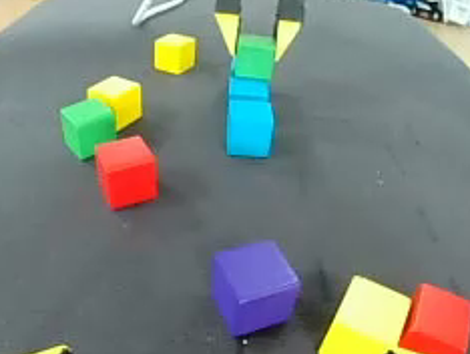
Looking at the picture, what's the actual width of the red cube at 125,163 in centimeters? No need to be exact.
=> 3
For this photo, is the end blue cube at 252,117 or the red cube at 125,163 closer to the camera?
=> red cube
